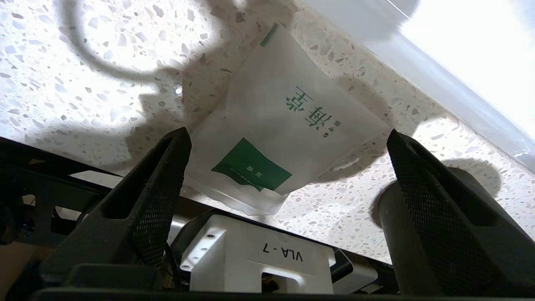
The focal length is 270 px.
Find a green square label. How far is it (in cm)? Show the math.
Location: (252, 167)
Endpoints: (227, 153), (274, 190)
Size in pixels = √((274 - 227)² + (190 - 153)²) = 60 px
Actual size ≈ 3.1 cm
Distance from the camera = focal length · actual size / size in pixels = 270 · 3.1 / 60 = 13.9 cm
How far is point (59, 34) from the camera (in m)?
0.104
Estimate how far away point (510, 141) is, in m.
0.156
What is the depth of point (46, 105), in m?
0.126
